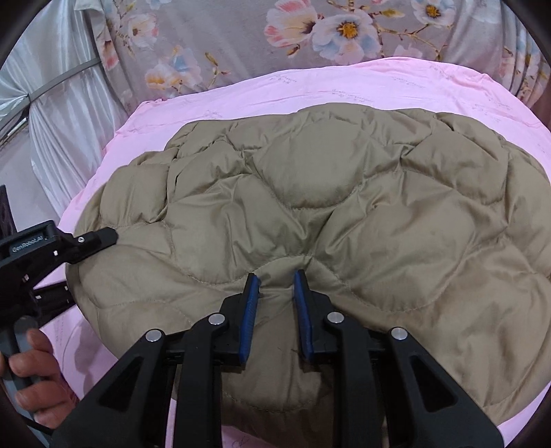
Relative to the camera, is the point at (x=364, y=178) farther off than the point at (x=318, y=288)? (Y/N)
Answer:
Y.
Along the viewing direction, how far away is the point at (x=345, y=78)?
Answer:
Approx. 43.1 cm.
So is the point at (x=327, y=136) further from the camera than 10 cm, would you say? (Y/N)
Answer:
Y.
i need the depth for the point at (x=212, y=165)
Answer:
Approx. 17.1 cm.
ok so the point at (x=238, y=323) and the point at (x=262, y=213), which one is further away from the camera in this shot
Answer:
The point at (x=262, y=213).
